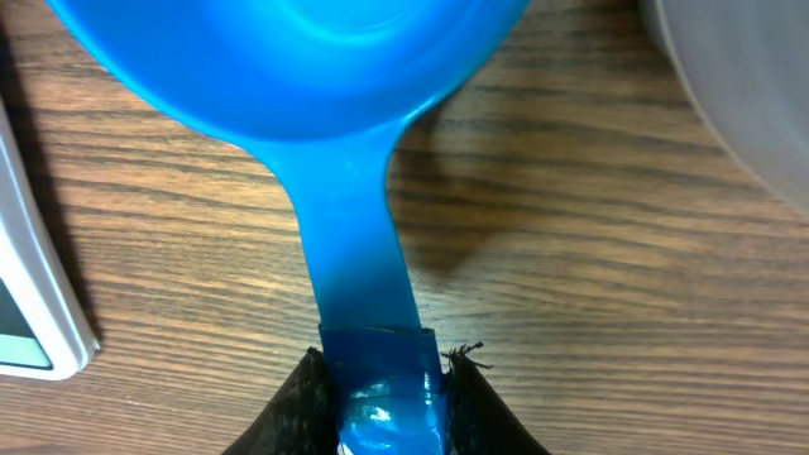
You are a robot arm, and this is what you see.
do i go right to grab the blue scoop?

No

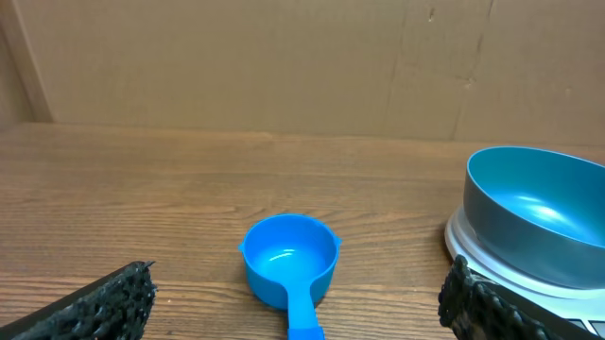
do i go right to grab the scale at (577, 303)?

Yes

